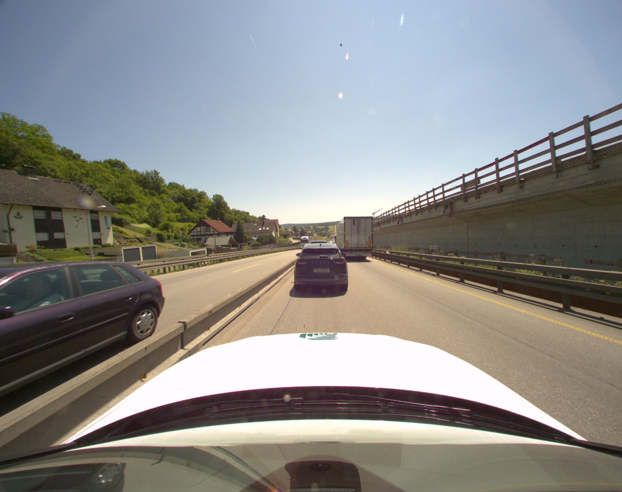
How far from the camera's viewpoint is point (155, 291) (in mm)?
4115

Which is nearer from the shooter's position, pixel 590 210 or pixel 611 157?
pixel 611 157

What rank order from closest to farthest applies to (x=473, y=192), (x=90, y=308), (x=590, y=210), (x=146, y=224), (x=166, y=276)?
(x=90, y=308)
(x=166, y=276)
(x=590, y=210)
(x=473, y=192)
(x=146, y=224)

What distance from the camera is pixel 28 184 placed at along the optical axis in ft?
101

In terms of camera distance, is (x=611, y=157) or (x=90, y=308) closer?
(x=90, y=308)

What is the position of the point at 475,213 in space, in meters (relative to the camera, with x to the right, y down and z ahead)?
(9.60, -1.82, 13.91)

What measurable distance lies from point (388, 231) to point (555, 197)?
24886mm

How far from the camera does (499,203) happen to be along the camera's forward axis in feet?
38.5

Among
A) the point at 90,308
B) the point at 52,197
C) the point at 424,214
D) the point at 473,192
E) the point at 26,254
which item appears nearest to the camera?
the point at 90,308

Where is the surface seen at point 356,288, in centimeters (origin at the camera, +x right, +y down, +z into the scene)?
(145, 151, 815)

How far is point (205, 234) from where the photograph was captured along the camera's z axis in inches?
2666

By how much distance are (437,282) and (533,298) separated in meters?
3.06

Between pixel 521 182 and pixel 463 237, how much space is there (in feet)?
21.9

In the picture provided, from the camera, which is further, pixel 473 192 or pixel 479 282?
pixel 473 192

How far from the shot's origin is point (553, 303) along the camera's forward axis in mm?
5875

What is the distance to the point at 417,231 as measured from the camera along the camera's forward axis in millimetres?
24232

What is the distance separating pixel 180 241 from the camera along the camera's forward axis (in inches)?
2296

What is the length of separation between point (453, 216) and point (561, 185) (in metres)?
7.44

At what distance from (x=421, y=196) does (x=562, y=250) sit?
11.3 m

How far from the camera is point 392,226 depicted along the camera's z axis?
29364 millimetres

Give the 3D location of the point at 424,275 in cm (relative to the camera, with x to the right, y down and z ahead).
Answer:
(529, 146, 1127)

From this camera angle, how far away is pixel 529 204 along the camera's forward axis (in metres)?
10.3

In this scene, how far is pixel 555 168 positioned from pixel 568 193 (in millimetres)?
998
